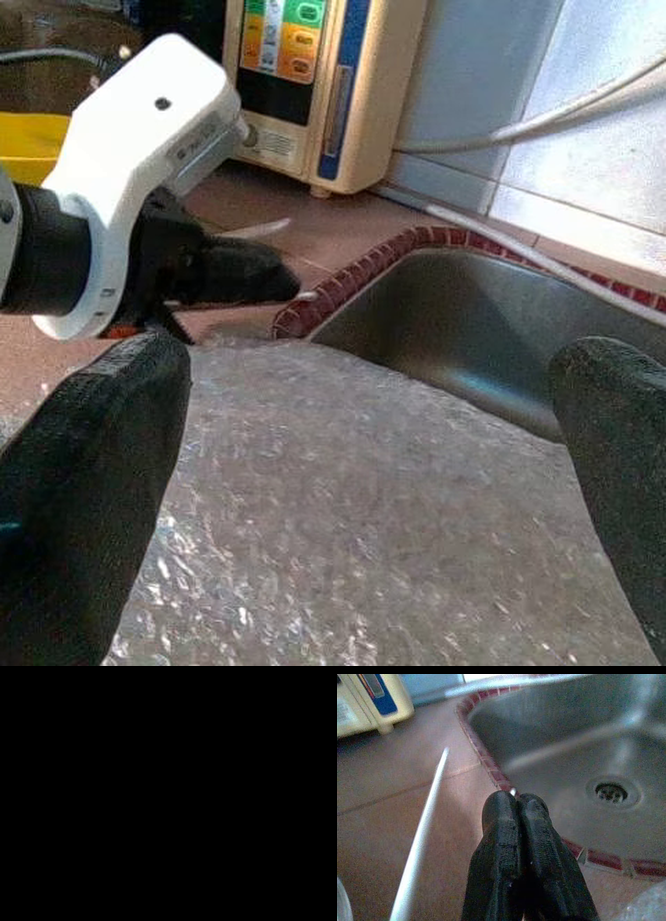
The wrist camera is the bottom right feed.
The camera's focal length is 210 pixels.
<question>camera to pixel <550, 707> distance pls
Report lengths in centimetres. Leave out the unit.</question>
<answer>35.6</answer>
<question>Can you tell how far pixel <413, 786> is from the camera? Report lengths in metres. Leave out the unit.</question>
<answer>0.176</answer>
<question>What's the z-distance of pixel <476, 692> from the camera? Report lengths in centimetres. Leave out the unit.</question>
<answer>31.5</answer>
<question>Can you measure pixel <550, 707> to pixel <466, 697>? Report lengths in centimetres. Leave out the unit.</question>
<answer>14.5</answer>
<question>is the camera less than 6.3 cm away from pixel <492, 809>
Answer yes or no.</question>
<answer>No</answer>
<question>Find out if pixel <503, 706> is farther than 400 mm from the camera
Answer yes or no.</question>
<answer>No</answer>
